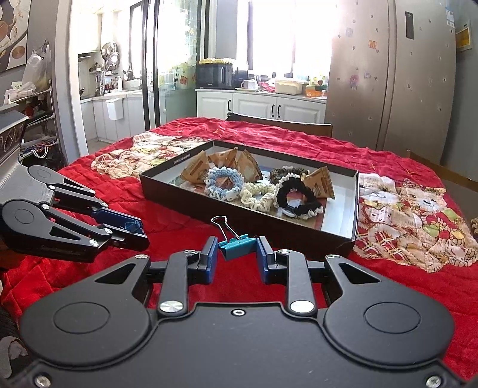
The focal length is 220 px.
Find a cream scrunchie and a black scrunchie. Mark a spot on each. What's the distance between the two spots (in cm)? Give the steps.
Cream scrunchie: pixel (249, 190), depth ≈ 33.4 cm
Black scrunchie: pixel (291, 184), depth ≈ 30.6 cm
Offset across the image ≈ 5.7 cm
Depth offset = 33.4 - 30.6 = 2.8 cm
Distance = √(offset across the image² + depth offset²) = √(5.7² + 2.8²) = 6.4 cm
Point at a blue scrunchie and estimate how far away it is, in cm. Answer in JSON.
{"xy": [229, 194], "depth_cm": 32.8}
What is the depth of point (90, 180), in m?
0.40
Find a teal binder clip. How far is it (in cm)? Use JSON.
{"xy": [239, 245], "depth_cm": 12.8}
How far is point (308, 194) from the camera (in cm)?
31.3
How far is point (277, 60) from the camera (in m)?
2.09
